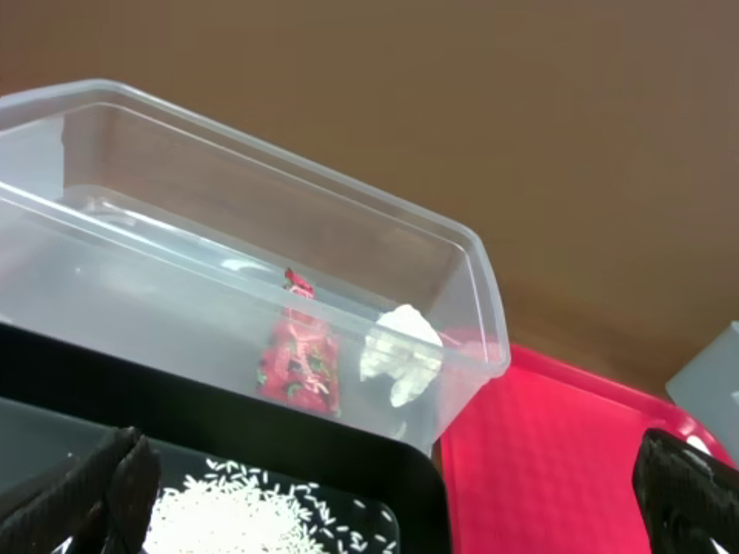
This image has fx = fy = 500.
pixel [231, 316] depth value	257 mm
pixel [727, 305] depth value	650 mm
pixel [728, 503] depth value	66 mm
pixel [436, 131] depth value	563 mm
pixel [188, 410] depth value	263 mm
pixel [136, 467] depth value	91 mm
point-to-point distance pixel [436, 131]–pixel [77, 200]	360 mm
